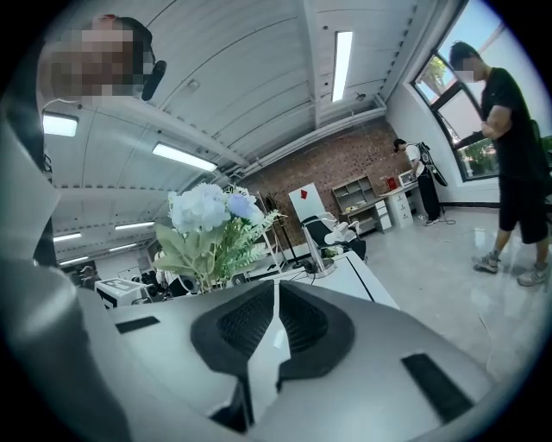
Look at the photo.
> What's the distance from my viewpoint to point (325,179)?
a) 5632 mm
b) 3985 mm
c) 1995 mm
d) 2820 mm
d) 2820 mm
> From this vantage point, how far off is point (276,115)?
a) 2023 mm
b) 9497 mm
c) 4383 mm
a) 2023 mm
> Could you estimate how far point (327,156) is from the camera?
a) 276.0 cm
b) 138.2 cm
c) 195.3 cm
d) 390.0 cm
a) 276.0 cm
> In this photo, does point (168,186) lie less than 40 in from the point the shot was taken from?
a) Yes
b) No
b) No
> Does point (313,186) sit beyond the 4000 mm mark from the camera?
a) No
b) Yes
a) No
